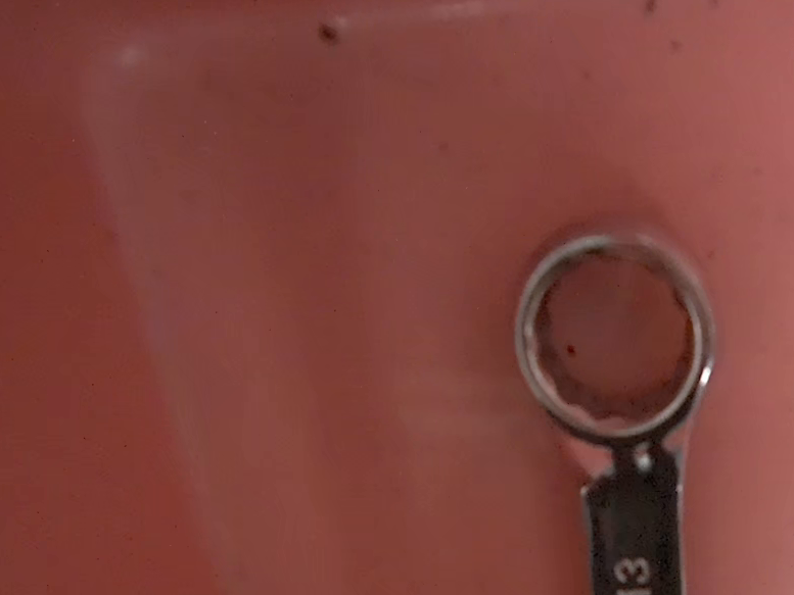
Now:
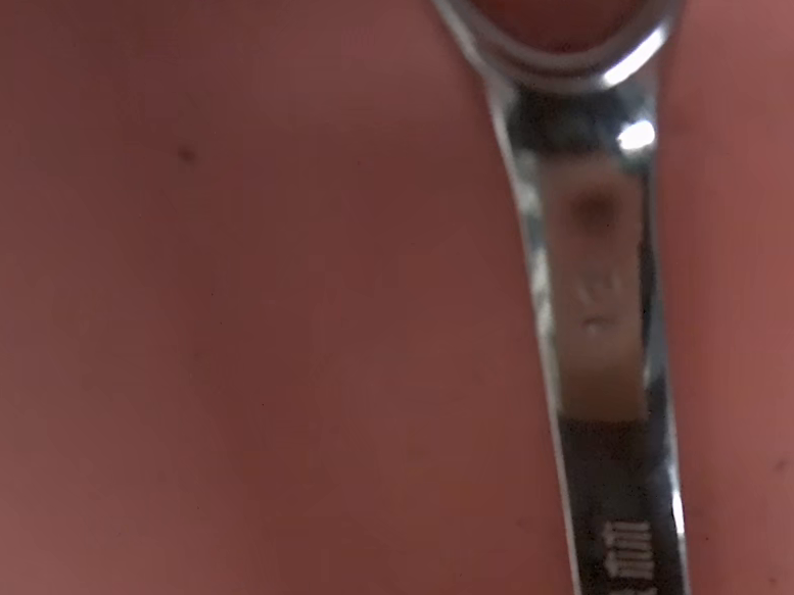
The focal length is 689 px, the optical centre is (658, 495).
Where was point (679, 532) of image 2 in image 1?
moved
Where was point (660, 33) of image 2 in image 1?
moved
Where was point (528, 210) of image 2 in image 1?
moved
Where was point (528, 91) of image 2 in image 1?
moved
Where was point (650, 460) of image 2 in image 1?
moved
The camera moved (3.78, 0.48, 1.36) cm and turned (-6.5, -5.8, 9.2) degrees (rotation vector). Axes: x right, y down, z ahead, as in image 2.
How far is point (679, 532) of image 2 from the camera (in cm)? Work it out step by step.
Same point in image 1: it moved, so can't triangulate
Depth by eye ≈ 7.0 cm
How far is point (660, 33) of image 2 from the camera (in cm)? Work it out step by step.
Same point in image 1: it moved, so can't triangulate
Depth by eye ≈ 5.4 cm
